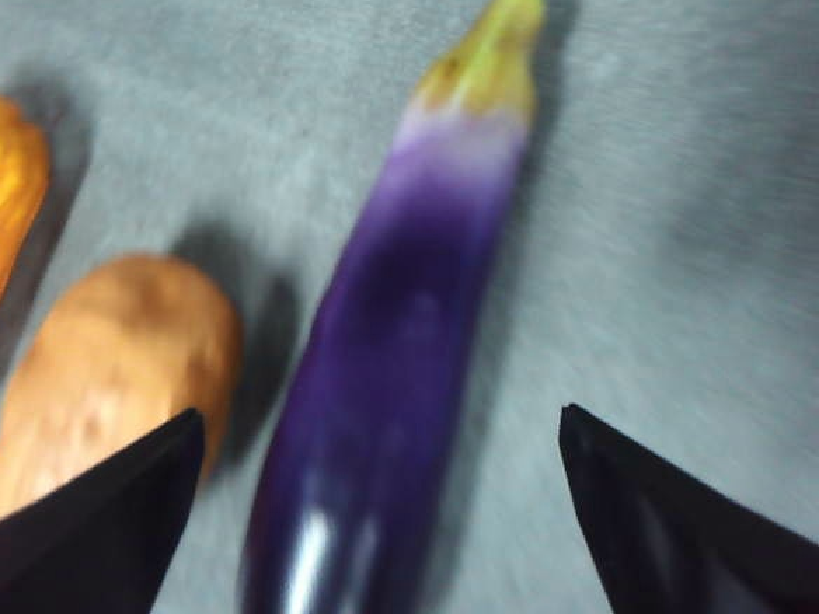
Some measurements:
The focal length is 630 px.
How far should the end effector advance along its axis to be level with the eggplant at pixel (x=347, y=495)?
Approximately 1.5 cm.

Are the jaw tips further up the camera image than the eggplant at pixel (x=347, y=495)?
Yes.

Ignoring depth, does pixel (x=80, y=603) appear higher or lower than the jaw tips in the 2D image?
Lower.

